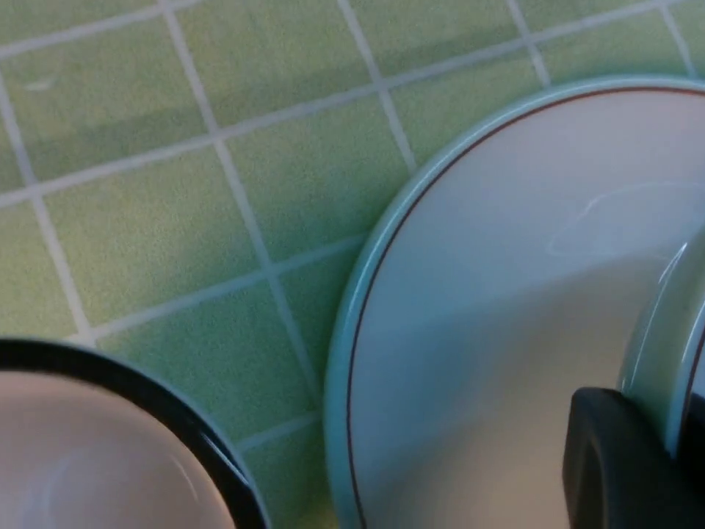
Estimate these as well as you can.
Question: Determine whether the spot at pixel 150,75 is positioned at a distance of less than 26 centimeters from the camera. Format: JSON
Answer: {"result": true}

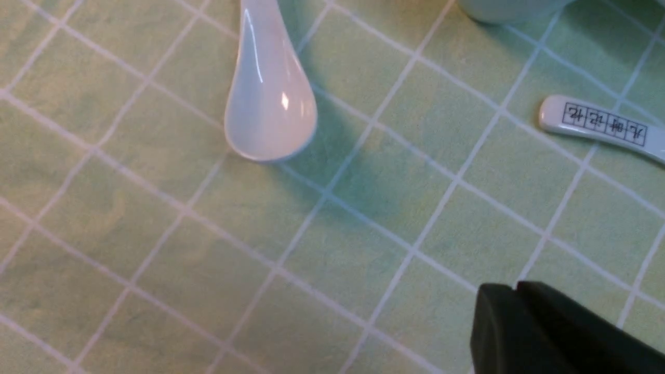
Question: Determine whether the spot at pixel 158,152 is positioned at a distance of less than 30 centimeters from the camera. Format: JSON
Answer: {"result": true}

